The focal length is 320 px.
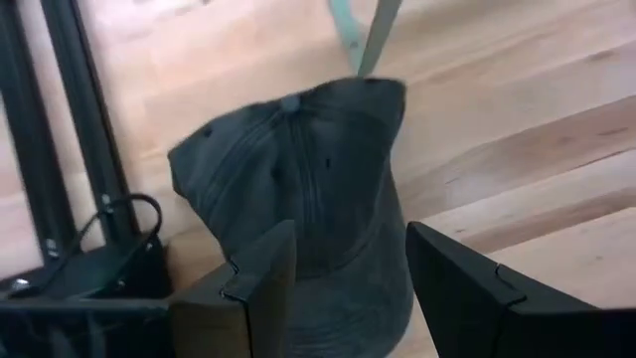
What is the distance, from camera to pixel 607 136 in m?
0.270

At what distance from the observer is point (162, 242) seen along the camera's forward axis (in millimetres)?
274

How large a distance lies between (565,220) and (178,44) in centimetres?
36.7

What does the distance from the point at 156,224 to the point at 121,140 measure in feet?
0.267

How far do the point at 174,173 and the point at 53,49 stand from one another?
17.4 cm

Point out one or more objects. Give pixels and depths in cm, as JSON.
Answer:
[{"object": "hat", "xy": [299, 189], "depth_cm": 23.0}]

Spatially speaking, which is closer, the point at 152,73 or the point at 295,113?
the point at 295,113

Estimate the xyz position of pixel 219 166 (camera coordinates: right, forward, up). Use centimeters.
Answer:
(-7.2, 23.0, 1.1)

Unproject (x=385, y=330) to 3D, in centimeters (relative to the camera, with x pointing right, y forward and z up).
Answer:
(4.8, 23.6, -11.0)

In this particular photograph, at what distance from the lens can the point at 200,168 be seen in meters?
0.231

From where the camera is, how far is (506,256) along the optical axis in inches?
10.47

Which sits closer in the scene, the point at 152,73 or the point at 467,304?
the point at 467,304

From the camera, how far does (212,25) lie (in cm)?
28.6

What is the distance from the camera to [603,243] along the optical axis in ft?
0.867

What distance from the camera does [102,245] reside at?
0.847ft

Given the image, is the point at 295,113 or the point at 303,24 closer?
the point at 295,113

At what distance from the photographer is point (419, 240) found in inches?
3.53

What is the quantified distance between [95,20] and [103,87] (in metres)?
0.063
